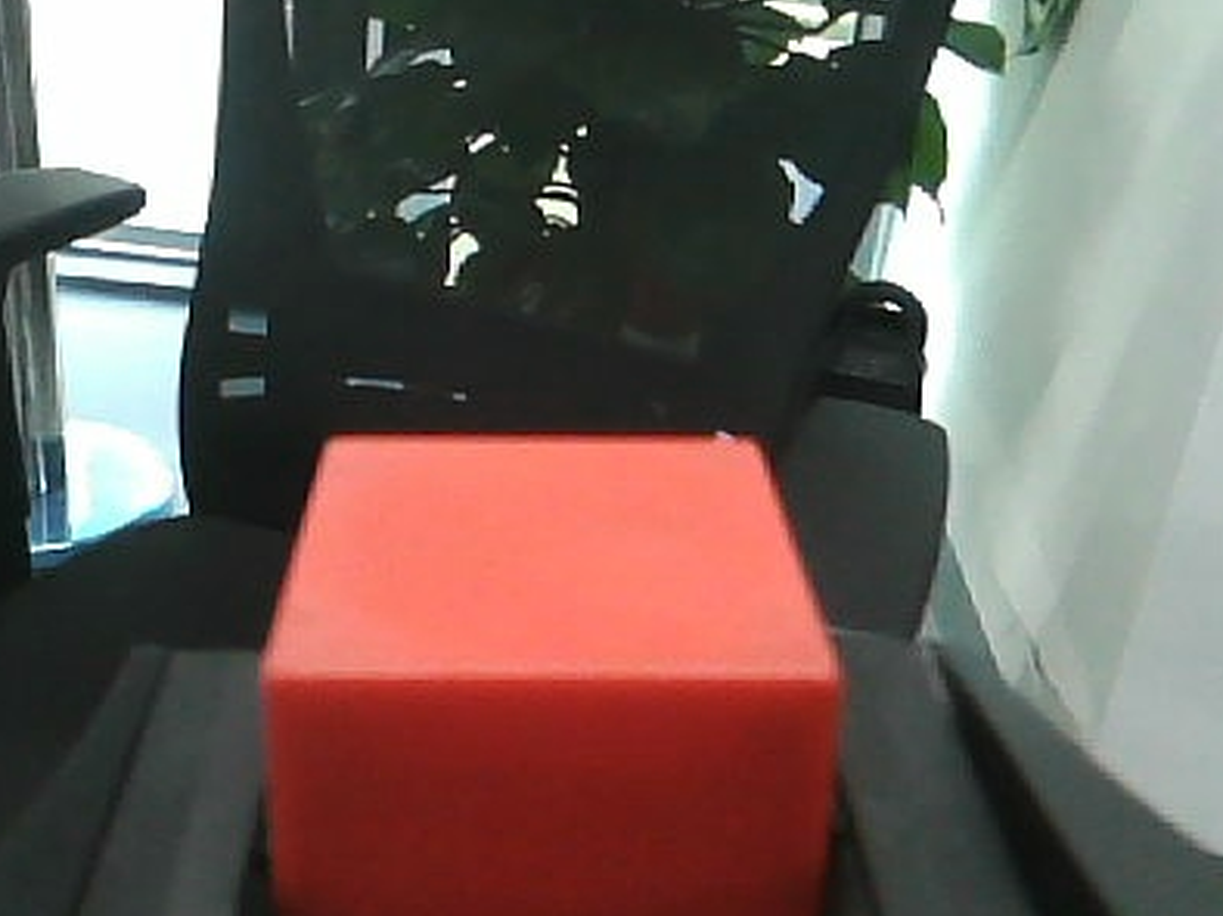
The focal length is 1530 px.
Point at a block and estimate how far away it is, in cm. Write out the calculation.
Location: (554, 759)
Endpoints: (268, 776), (836, 776)
Size in pixels = 836 − 268 = 568 px
True size ≈ 3.2 cm
Depth = focal length × true size ÷ size in pixels = 1530 × 3.2 ÷ 568 = 8.6 cm
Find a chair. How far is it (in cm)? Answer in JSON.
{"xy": [560, 104], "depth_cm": 100.0}
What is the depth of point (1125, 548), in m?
1.308
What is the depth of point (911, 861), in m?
0.089
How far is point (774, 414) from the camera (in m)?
1.008
